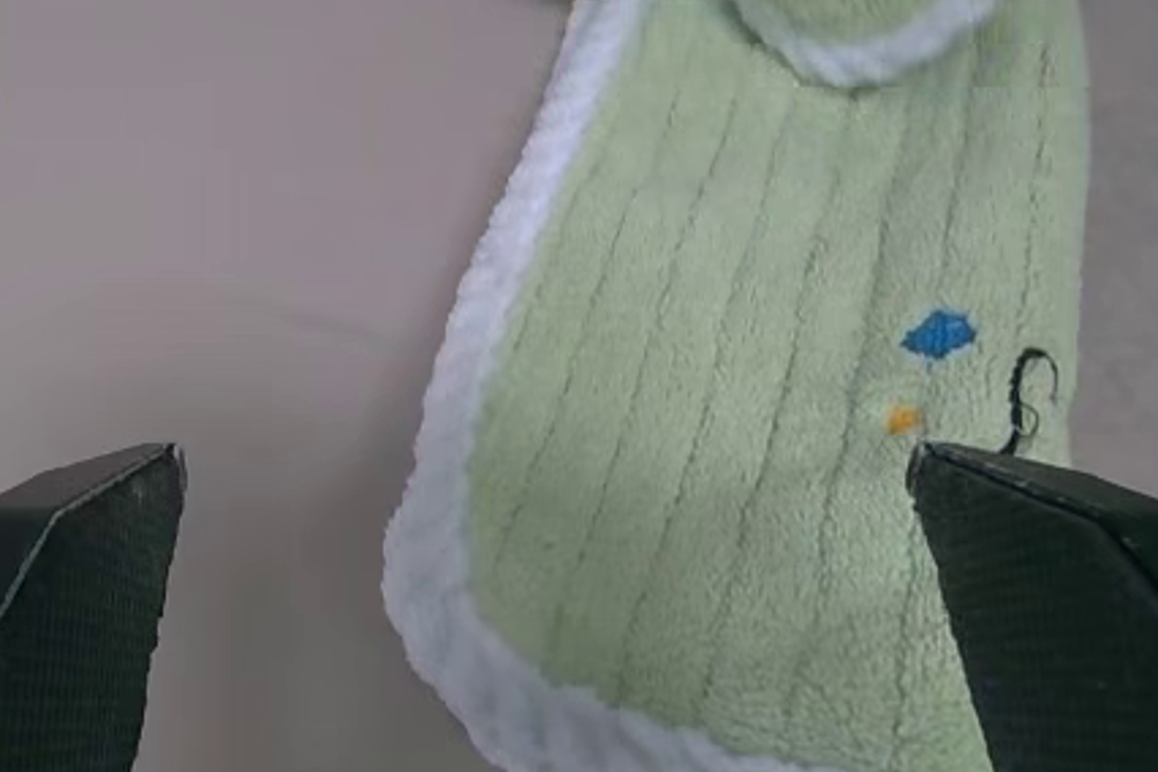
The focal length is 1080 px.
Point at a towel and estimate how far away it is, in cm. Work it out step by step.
Location: (781, 248)
Opposite edges: (468, 274), (1073, 341)
Size in the image = √((1073 − 468)² + (341 − 274)²) = 609 px
Physical size ≈ 10.4 cm
Depth = focal length × physical size / size in the image = 1080 × 10.4 / 609 = 18.4 cm
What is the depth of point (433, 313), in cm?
21.5
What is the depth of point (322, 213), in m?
0.236
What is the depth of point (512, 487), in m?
0.175
